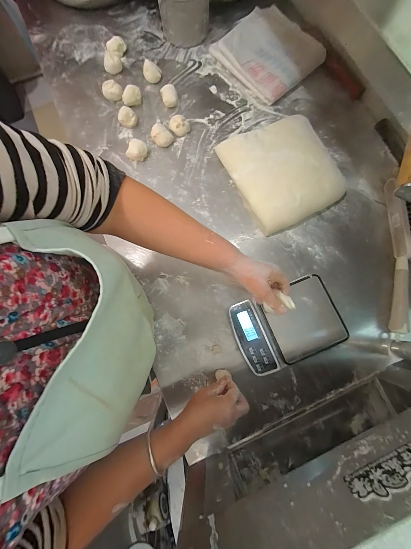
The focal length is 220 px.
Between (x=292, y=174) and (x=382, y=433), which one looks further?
(x=292, y=174)

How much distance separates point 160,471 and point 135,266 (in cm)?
38.2

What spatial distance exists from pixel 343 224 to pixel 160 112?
57.5 cm

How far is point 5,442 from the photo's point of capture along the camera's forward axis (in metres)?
0.140

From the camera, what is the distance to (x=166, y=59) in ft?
2.068

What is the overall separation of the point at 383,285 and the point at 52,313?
623mm

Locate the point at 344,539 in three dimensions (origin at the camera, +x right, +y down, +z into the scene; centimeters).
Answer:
(10.9, 20.8, 17.0)

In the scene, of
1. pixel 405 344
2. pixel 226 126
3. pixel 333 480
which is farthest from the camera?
pixel 226 126

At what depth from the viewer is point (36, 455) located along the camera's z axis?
0.150 meters

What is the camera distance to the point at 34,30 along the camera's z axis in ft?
2.117

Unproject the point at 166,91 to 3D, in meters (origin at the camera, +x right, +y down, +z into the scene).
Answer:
(-0.105, -0.492, 0.582)

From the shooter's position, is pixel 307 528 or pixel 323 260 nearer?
pixel 307 528

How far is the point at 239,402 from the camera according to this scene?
0.397 metres

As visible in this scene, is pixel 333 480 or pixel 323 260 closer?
pixel 333 480

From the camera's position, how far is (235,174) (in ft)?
1.704

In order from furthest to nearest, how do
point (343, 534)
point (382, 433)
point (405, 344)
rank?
point (405, 344)
point (382, 433)
point (343, 534)

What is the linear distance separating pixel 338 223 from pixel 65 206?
0.573 meters

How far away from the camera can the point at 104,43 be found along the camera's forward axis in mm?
645

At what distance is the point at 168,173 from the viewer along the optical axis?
56.3 centimetres

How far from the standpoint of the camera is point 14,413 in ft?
0.486

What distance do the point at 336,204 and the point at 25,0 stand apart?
116.7cm

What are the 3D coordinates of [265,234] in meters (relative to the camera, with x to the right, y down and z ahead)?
(0.147, -0.097, 0.529)

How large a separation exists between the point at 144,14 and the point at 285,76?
18.71 inches
